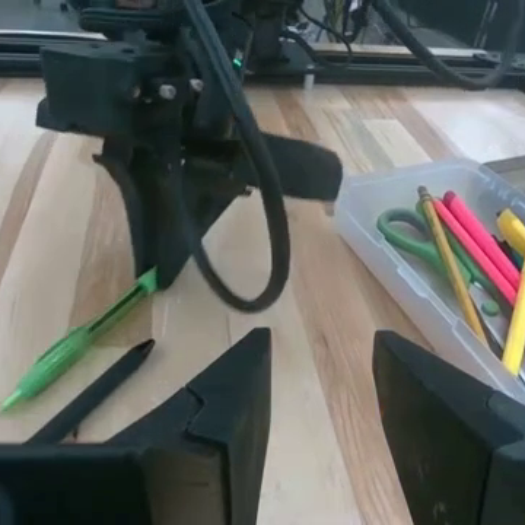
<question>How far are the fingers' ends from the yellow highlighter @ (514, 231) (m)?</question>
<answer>0.266 meters</answer>
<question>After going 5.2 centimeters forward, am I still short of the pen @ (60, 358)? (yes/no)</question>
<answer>yes</answer>
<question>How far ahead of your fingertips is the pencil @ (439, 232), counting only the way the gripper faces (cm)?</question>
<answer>22.1 centimeters</answer>
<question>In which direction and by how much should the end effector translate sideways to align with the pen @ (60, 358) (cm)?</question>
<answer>12.2 centimeters left</answer>
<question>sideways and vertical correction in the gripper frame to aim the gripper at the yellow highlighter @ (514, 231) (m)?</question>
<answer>0.149 meters right and 0.035 meters down</answer>
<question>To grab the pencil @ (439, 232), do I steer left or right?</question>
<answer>right</answer>
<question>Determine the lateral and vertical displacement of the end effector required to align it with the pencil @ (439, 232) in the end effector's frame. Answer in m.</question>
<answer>0.099 meters right and 0.037 meters down</answer>
